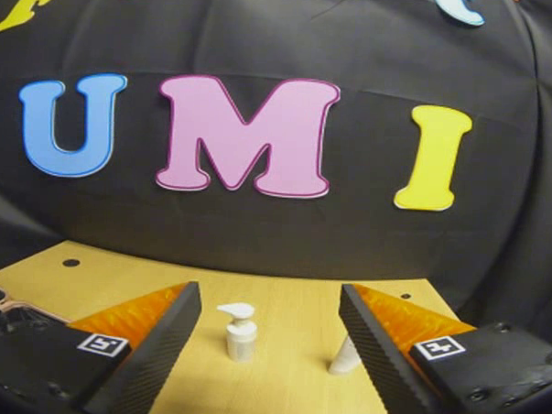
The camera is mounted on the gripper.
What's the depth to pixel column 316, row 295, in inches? 25.7in.
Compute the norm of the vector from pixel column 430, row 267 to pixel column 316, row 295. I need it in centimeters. Somewhere around 34.8cm.
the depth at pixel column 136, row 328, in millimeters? About 91mm.
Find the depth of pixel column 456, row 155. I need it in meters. 0.549m, roughly.
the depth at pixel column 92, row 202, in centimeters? Approximately 61.4cm.
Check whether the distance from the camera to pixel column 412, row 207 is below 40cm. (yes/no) No.
